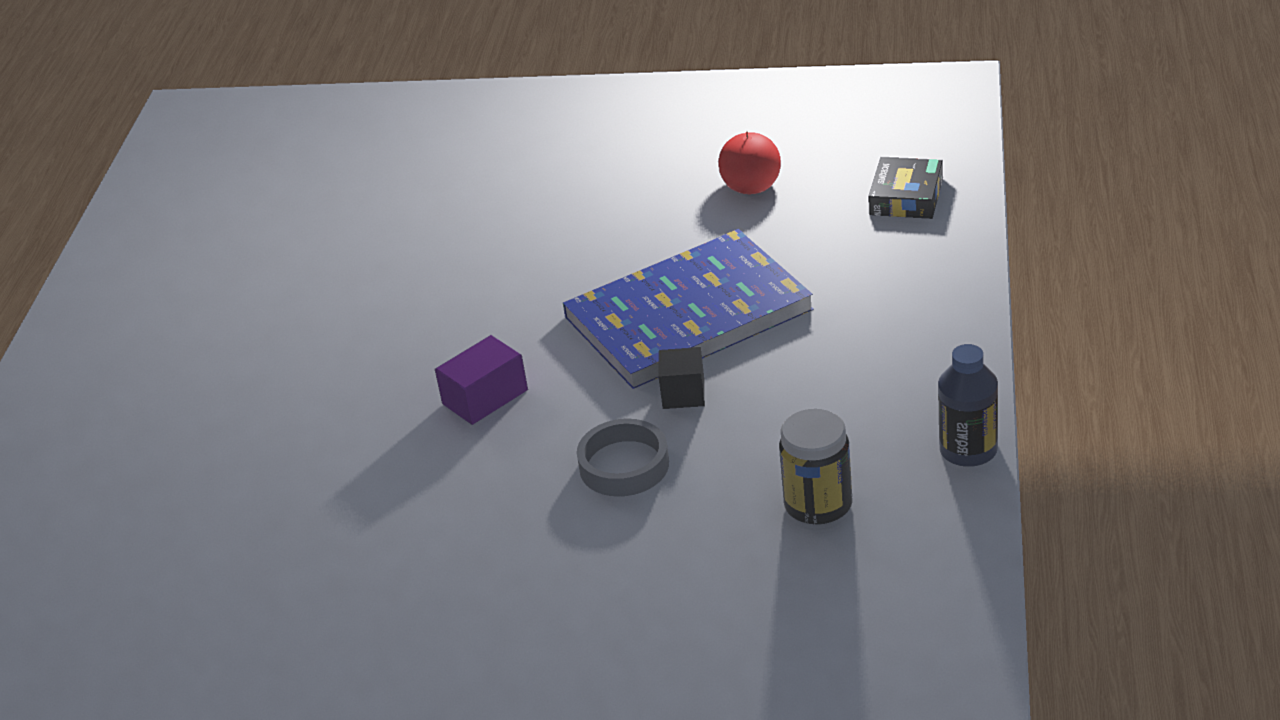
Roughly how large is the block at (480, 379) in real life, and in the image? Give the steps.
Physical size ≈ 10.0 cm
Edge pixels: (442, 403), (521, 354)
Size in pixels = √((521 - 442)² + (403 - 354)²) = 93 px
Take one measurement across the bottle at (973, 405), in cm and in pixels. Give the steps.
Physical size ≈ 5.7 cm
Edge pixels: (938, 405), (997, 405)
Size in pixels = 997 - 938 = 59 px
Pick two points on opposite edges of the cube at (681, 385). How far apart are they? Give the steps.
Physical size ≈ 6.2 cm
Edge pixels: (679, 348), (683, 407)
Size in pixels = √((683 - 679)² + (407 - 348)²) = 59 px
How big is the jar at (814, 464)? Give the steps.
Physical size ≈ 11.2 cm
Edge pixels: (812, 409), (818, 523)
Size in pixels = √((818 - 812)² + (523 - 409)²) = 114 px
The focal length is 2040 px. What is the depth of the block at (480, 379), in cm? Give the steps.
Distance from the camera = focal length × physical size / size in pixels = 2040 × 10.0 / 93 = 219.4 cm
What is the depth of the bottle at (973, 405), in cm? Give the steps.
Distance from the camera = focal length × physical size / size in pixels = 2040 × 5.7 / 59 = 197.1 cm
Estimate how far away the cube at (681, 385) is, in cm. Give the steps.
Distance from the camera = focal length × physical size / size in pixels = 2040 × 6.2 / 59 = 214.4 cm
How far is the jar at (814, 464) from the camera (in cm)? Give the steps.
Distance from the camera = focal length × physical size / size in pixels = 2040 × 11.2 / 114 = 200.4 cm
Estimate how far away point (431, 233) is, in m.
2.44
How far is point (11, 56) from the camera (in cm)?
469.0
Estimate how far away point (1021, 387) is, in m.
3.40
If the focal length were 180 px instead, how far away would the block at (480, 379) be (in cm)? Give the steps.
Distance from the camera = focal length × physical size / size in pixels = 180 × 10.0 / 93 = 19.4 cm
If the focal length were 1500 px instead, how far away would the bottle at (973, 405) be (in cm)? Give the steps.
Distance from the camera = focal length × physical size / size in pixels = 1500 × 5.7 / 59 = 144.9 cm
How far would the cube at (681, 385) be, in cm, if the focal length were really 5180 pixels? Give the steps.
Distance from the camera = focal length × physical size / size in pixels = 5180 × 6.2 / 59 = 544.3 cm
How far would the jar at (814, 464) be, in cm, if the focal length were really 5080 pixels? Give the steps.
Distance from the camera = focal length × physical size / size in pixels = 5080 × 11.2 / 114 = 499.1 cm
